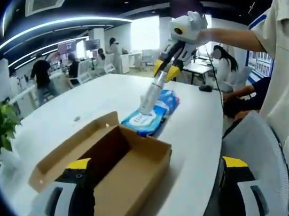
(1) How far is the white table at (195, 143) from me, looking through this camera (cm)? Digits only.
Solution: 32.5
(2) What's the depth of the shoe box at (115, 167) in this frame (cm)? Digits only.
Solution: 27.3
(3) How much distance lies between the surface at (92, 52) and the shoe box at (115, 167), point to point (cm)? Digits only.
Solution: 388.2
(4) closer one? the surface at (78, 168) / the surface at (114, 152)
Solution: surface at (78, 168)
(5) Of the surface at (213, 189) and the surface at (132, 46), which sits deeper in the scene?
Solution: surface at (132, 46)
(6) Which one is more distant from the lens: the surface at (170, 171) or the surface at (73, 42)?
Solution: surface at (73, 42)
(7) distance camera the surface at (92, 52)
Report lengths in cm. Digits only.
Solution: 312.4
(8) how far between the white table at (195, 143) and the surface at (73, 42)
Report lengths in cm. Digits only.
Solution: 371.7
